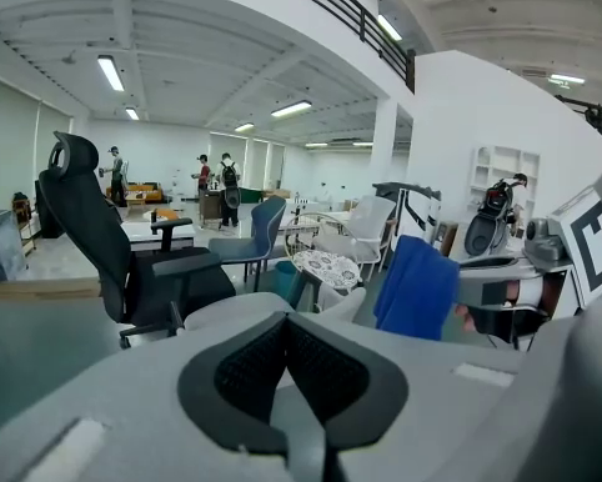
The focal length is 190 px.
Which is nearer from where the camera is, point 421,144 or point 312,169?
point 421,144

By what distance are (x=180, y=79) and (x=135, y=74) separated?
0.797m

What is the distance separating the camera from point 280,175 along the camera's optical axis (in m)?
5.463

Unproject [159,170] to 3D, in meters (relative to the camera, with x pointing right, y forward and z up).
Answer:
(-4.010, 4.276, 1.967)

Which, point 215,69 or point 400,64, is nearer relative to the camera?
point 215,69

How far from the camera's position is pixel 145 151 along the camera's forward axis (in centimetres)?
389.8

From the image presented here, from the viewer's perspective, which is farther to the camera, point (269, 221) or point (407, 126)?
point (407, 126)

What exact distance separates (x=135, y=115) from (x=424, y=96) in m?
6.226

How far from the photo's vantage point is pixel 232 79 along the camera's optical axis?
2406mm

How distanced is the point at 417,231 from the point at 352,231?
0.909 meters

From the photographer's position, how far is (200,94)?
114.31 inches

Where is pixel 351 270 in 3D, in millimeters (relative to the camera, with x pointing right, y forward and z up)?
(305, 1133, -178)

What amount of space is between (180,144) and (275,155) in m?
2.815

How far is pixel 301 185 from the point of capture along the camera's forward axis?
5826 millimetres

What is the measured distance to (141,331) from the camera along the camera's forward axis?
31.11 inches

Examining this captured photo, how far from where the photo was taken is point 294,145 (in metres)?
5.293

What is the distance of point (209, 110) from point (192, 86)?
1418 millimetres

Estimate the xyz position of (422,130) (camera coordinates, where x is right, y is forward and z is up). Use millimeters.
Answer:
(2171, 2717, 1862)

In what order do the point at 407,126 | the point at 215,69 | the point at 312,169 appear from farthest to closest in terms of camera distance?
the point at 312,169
the point at 407,126
the point at 215,69

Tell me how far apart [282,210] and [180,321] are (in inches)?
35.70

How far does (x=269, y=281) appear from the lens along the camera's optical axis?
69.22 inches

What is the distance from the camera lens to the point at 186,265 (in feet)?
1.852

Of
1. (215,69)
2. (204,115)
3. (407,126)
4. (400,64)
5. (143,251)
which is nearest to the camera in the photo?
(143,251)
